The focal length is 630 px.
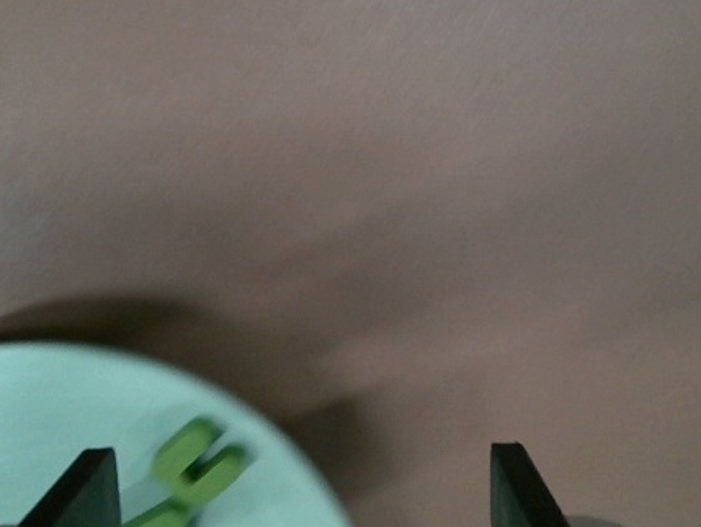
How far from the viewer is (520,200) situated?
204mm

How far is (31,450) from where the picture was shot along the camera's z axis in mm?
213

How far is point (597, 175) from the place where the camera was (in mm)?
203

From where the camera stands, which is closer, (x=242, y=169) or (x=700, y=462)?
(x=242, y=169)

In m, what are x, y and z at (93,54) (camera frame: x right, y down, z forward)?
(-0.077, -0.062, 0.184)

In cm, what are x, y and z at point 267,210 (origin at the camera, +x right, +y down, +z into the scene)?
(-2.6, -1.7, 20.0)

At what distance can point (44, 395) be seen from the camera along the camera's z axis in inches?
8.13

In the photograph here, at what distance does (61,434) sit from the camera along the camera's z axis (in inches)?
8.34

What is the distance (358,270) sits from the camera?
0.679 ft

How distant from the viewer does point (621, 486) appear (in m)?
0.235

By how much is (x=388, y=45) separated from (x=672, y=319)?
13.4 cm

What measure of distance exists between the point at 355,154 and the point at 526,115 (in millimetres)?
55

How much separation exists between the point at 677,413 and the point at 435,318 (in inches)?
3.79

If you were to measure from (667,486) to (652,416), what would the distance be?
30 mm

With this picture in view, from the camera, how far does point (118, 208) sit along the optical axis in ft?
0.646

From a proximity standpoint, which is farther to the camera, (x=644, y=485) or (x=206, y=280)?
(x=644, y=485)

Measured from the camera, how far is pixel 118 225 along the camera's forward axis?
0.651 ft

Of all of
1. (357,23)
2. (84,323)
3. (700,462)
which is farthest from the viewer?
(700,462)

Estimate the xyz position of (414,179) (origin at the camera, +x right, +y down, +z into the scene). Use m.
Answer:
(0.020, -0.027, 0.200)

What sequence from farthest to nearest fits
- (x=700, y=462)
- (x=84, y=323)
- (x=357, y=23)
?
(x=700, y=462) → (x=84, y=323) → (x=357, y=23)

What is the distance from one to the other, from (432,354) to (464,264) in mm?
33

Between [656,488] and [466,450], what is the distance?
0.074m

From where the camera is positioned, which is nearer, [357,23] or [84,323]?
[357,23]
